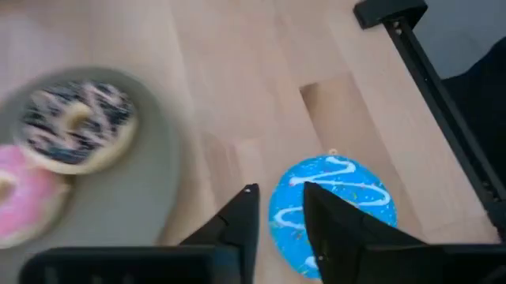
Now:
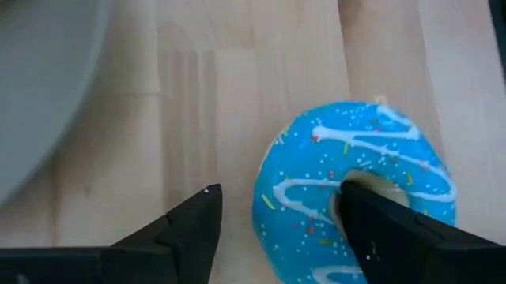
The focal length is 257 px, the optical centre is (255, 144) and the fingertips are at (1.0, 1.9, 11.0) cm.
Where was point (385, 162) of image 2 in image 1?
[337, 189]
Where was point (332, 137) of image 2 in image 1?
[301, 182]
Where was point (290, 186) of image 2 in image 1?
[283, 213]
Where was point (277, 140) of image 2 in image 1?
[274, 189]
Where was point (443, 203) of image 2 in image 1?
[380, 206]
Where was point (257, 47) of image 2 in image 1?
[258, 136]
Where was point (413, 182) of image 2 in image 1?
[357, 197]
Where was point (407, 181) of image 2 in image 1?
[353, 197]
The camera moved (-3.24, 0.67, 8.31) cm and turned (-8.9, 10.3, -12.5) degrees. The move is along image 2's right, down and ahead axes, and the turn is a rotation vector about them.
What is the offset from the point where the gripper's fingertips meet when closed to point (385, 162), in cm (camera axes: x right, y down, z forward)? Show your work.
Match in image 1: (337, 189)
Lens distortion: small
Corrected for the turn = (337, 189) rotated by (8.9, -10.3, 12.5) degrees = (281, 159)
Shift in x = 281 − 385 = -104 px
Pixels from centre = 281 − 255 = 26 px
Depth = (focal length × move right − pixels from centre × move ahead) ÷ shift = (257 × (-3.24) − 26 × 8.31) ÷ (-104) = (-832.68 − 216.06) ÷ (-104) = -1048.74 ÷ (-104) = 10.1 cm
Right of the camera = (x − centre x) × depth ÷ focal length = (385 − 255) × 10.1 ÷ 257 = 5.1 cm
Down from the camera = (y − centre y) × depth ÷ focal length = (162 − 144) × 10.1 ÷ 257 = 0.7 cm
From the fingertips = (right, down, depth) − fingertips = (5.1, 0.7, 10.1) − (1.0, 1.9, 11.0) = (4.1, -1.2, -0.9) cm
Between the fingers? maybe
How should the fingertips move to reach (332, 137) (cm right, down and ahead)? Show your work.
Match in image 1: (301, 182)
Lens distortion: small
Corrected for the turn = (301, 182) rotated by (8.9, -10.3, 12.5) degrees = (250, 146)
Shift in x = 250 − 332 = -82 px
Pixels from centre = 250 − 255 = -5 px
Depth = (focal length × move right − pixels from centre × move ahead) ÷ shift = (257 × (-3.24) − (-5) × 8.31) ÷ (-82) = (-832.68 − (-41.55)) ÷ (-82) = -791.13 ÷ (-82) = 9.6 cm
Right of the camera = (x − centre x) × depth ÷ focal length = (332 − 255) × 9.6 ÷ 257 = 2.9 cm
Down from the camera = (y − centre y) × depth ÷ focal length = (137 − 144) × 9.6 ÷ 257 = -0.3 cm
From the fingertips = (right, down, depth) − fingertips = (2.9, -0.3, 9.6) − (1.0, 1.9, 11.0) = (1.9, -2.2, -1.4) cm
Between the fingers? no
